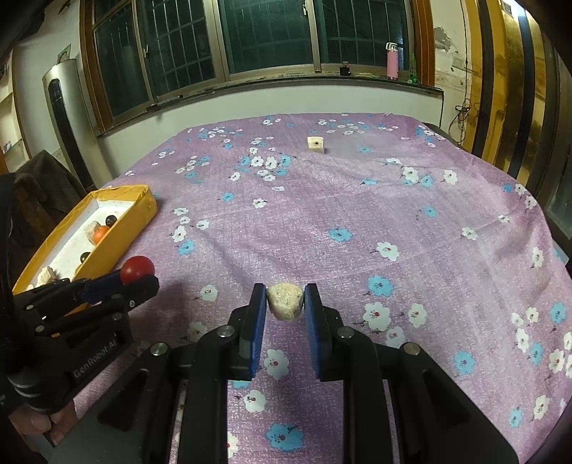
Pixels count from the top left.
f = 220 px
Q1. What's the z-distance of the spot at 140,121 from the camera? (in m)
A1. 1.243

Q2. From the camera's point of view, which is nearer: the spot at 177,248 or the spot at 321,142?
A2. spot at 177,248

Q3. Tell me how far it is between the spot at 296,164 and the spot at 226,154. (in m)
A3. 0.159

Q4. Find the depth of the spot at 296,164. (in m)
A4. 0.314

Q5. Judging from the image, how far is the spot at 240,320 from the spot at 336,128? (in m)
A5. 0.481

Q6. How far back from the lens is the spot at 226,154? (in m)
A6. 0.391

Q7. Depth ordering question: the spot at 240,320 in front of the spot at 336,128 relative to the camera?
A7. yep

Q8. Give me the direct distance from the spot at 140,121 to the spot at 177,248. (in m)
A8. 1.655

